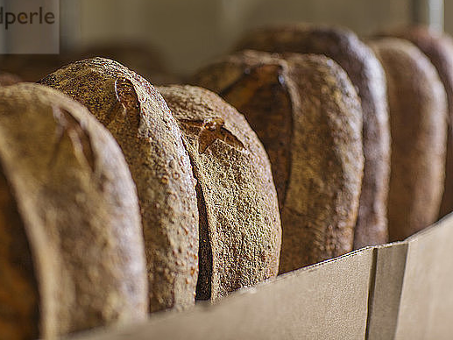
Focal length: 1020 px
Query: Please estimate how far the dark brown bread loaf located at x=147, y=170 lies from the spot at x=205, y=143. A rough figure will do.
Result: 11 cm
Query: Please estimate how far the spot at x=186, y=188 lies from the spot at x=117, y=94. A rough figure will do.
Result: 8 cm
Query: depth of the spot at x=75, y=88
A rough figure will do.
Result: 69 cm
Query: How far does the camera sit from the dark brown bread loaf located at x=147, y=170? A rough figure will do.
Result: 66 cm
